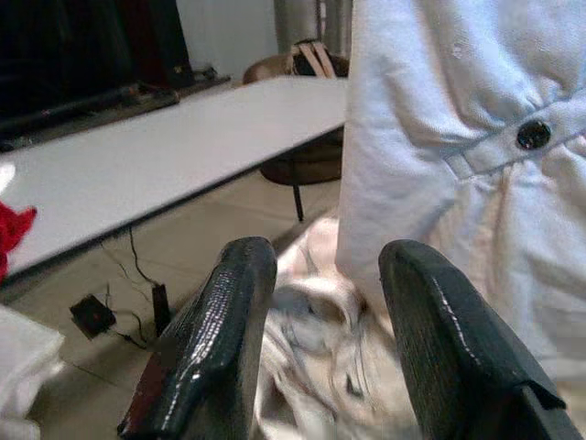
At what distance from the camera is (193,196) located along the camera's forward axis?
0.675 m

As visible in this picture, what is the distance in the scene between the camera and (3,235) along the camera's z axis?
0.561m

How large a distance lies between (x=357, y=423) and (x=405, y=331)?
239 mm

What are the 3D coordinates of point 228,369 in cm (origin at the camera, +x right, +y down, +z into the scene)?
(-1.1, 2.3, 5.8)

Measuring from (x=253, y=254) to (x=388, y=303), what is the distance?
4.2 cm

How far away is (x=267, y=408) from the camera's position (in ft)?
0.991

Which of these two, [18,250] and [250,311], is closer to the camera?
[250,311]

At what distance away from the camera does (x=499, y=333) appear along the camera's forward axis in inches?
2.46

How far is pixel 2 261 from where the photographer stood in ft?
1.696

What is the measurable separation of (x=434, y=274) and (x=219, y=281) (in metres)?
0.043

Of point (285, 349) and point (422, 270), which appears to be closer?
point (422, 270)

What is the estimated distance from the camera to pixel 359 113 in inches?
10.11

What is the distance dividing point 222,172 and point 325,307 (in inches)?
17.95

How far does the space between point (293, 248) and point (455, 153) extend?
0.835ft

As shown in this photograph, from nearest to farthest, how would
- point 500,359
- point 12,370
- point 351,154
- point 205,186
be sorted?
point 500,359 → point 351,154 → point 12,370 → point 205,186

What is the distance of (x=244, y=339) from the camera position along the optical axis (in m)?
0.064

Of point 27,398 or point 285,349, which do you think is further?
point 27,398

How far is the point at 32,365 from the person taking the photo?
20.82 inches

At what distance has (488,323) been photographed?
64 mm

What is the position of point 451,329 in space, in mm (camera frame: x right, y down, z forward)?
(27, 18, 63)

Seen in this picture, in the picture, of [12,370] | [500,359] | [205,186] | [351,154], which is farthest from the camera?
[205,186]

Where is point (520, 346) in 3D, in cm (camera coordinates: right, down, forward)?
(3.8, 2.1, 6.1)
